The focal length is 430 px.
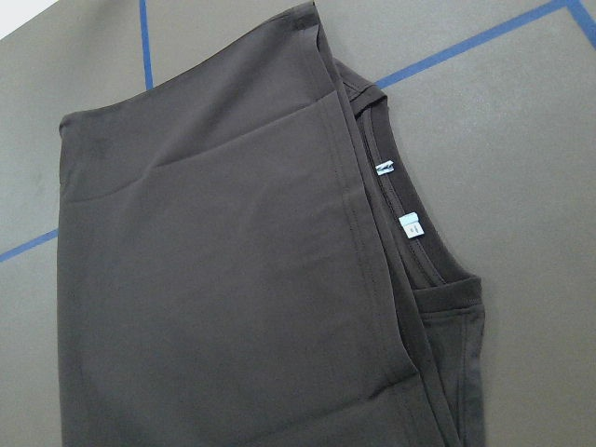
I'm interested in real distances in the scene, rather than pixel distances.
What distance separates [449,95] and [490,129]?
46 mm

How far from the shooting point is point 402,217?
0.325 m

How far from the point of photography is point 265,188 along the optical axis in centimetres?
38.5

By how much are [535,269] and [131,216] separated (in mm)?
364

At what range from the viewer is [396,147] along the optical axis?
0.348m

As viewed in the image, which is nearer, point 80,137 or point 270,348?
point 270,348

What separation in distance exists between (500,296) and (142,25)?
51.7 cm

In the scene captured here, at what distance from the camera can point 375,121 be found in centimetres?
36.3

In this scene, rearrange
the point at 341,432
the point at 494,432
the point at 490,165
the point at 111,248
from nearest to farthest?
the point at 494,432, the point at 341,432, the point at 490,165, the point at 111,248

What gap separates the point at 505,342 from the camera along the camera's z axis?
10.79 inches

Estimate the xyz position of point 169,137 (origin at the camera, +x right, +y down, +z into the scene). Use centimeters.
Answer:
(-13.7, -9.0, 45.6)

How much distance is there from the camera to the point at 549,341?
26.5 cm

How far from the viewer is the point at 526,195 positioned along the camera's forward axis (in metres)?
0.298

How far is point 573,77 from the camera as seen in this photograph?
12.27 inches

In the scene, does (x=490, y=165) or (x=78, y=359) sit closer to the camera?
(x=490, y=165)

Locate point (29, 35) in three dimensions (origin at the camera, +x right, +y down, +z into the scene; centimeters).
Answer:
(-41.3, -28.6, 65.7)

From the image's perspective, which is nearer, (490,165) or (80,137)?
(490,165)

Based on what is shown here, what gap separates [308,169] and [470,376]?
0.203 meters

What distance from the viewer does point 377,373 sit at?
29.5 centimetres

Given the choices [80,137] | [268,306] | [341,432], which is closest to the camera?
[341,432]

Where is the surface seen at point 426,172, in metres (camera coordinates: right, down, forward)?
(0.098, -0.038, 0.333)

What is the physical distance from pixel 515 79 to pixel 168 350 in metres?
0.356

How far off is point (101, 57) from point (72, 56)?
6.3cm
